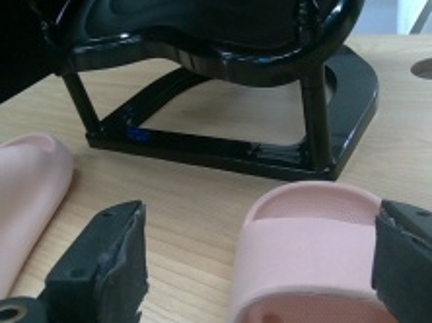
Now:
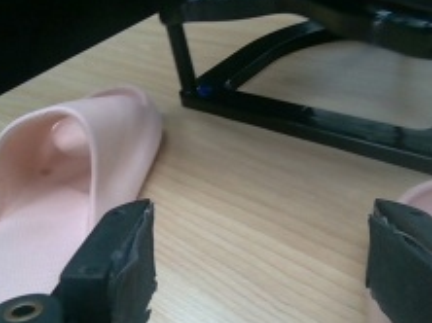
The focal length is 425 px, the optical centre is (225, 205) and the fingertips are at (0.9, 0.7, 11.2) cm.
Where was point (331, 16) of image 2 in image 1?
[192, 59]
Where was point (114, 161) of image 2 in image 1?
[9, 208]
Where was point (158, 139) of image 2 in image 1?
[68, 179]
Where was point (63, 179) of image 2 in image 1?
out of view
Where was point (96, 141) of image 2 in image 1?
out of view
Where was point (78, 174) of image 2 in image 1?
out of view
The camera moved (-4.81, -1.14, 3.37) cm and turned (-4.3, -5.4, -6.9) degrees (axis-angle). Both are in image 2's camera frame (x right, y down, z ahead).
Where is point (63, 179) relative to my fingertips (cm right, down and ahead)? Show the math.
In image 1: out of view, so can't triangulate
Estimated depth ~ 31.2 cm
Right of the camera = (x - centre x) * depth / focal length = (63 - 225) * 31.2 / 425 = -11.9 cm
Down from the camera = (y - centre y) * depth / focal length = (179 - 205) * 31.2 / 425 = -1.9 cm
From the fingertips = (right, down, depth) - fingertips = (-11.9, -1.9, 31.2) - (0.9, 0.7, 11.2) = (-12.8, -2.6, 20.0) cm
Between the fingers? no
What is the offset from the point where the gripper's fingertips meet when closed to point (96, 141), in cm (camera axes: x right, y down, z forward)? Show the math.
In image 1: out of view, so can't triangulate
Estimated depth ~ 27.6 cm
Right of the camera = (x - centre x) * depth / focal length = (96 - 225) * 27.6 / 425 = -8.4 cm
Down from the camera = (y - centre y) * depth / focal length = (141 - 205) * 27.6 / 425 = -4.2 cm
From the fingertips = (right, down, depth) - fingertips = (-8.4, -4.2, 27.6) - (0.9, 0.7, 11.2) = (-9.3, -4.9, 16.4) cm
Between the fingers? no
